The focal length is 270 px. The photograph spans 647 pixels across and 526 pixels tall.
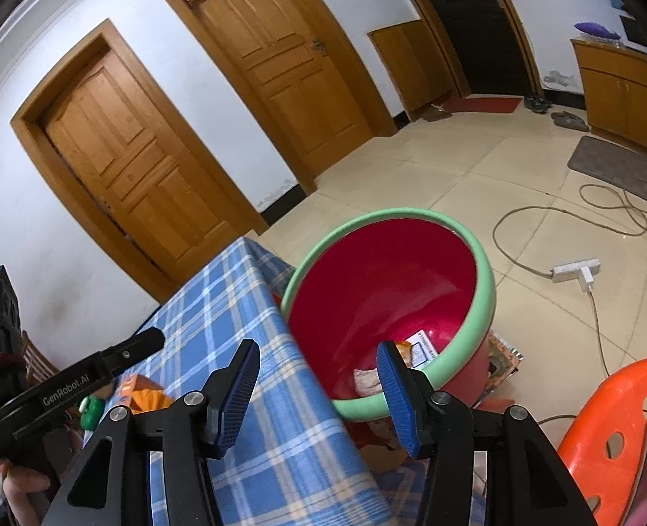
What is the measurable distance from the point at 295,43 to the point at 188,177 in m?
1.327

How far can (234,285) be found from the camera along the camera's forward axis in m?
0.378

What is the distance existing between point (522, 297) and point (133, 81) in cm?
239.8

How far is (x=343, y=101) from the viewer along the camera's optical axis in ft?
6.484

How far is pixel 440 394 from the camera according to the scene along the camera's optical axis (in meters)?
0.073

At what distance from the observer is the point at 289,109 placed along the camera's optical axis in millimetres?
1823

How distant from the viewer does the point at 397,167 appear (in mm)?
1606

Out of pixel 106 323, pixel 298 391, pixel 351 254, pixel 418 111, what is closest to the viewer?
pixel 298 391

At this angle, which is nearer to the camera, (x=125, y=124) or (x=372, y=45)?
(x=125, y=124)

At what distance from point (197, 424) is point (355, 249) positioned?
0.320 meters

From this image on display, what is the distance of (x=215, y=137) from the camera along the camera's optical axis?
149.8cm

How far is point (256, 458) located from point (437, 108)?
2.478m

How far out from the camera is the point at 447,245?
0.285 m

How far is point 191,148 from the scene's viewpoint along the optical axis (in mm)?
1468

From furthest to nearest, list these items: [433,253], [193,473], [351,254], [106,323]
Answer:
1. [106,323]
2. [351,254]
3. [433,253]
4. [193,473]

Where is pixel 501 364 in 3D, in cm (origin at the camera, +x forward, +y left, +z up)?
(34.5, -28.6, -15.9)

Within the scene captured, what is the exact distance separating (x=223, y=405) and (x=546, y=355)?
0.772 metres

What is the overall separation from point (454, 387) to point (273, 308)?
0.696 feet

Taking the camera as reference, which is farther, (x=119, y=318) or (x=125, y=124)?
(x=119, y=318)

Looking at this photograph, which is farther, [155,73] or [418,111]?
[418,111]

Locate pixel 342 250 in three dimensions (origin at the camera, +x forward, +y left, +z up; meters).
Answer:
(0.365, -0.025, 0.017)

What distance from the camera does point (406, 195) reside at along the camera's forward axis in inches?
52.96

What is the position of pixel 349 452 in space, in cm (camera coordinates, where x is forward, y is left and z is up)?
(14.7, -1.8, -12.4)
